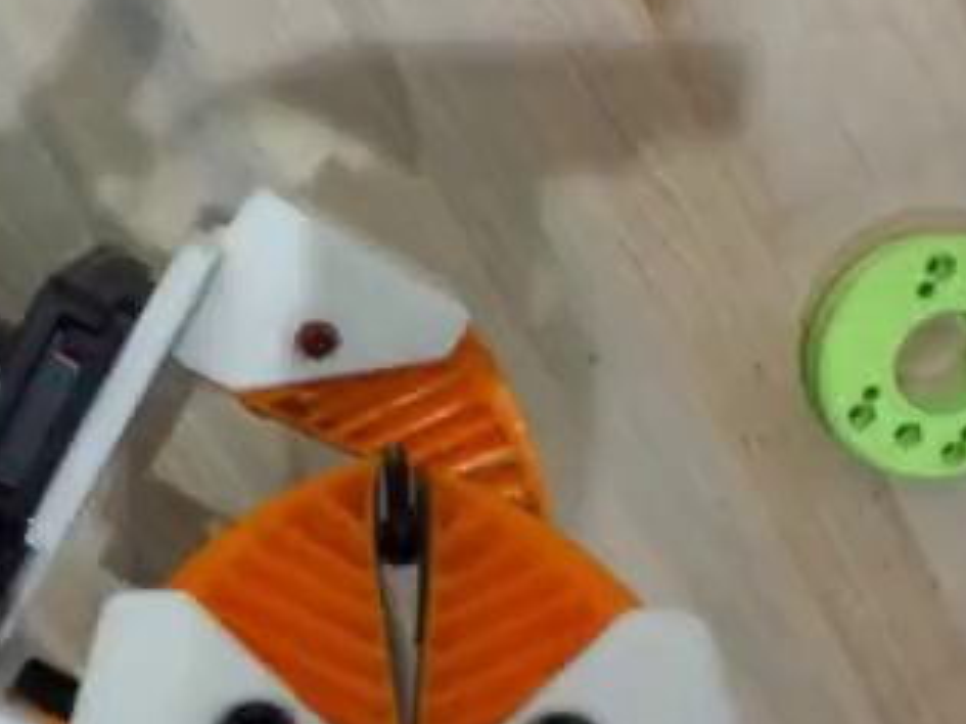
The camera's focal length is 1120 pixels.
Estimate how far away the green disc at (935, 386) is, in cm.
40.1
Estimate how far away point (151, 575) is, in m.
0.445
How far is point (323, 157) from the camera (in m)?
0.398
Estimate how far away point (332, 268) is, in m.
0.229
